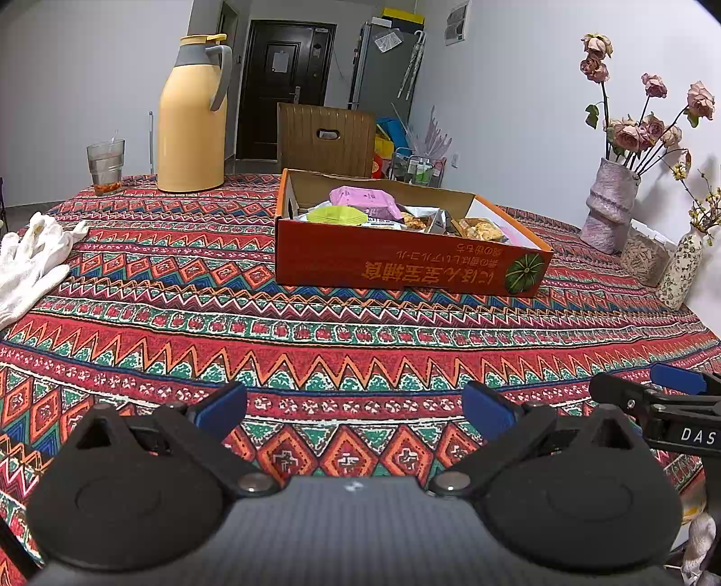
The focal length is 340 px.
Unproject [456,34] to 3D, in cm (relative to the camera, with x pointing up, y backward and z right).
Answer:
(186.2, -173.3, 70.5)

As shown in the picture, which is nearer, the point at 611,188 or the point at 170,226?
the point at 170,226

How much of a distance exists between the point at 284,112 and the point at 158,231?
879mm

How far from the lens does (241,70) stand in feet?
11.91

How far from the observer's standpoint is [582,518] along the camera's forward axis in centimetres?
3.9

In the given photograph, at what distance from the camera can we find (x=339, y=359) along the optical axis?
0.26m

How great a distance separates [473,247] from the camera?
33.5 cm

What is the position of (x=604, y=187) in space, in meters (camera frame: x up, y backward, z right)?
(0.287, -0.645, 0.630)

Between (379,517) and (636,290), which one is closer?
(379,517)

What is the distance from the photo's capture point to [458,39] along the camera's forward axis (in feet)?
5.61

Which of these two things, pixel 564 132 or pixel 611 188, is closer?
pixel 611 188

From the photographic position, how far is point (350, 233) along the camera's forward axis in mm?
306

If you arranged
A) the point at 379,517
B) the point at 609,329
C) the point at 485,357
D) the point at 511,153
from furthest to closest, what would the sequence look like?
1. the point at 511,153
2. the point at 609,329
3. the point at 485,357
4. the point at 379,517

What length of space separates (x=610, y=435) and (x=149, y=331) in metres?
0.30

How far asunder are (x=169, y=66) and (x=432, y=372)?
114.89 inches

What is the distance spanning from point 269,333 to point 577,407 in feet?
0.90

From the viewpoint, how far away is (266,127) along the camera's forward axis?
419.8cm

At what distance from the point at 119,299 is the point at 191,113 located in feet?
1.30

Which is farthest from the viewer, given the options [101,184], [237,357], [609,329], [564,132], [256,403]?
[564,132]

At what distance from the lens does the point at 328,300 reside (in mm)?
322

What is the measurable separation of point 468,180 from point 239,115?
12.295 ft

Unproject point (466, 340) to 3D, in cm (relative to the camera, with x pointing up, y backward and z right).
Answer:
(-3.7, -30.0, 10.3)

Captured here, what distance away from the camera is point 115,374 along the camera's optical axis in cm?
19.5
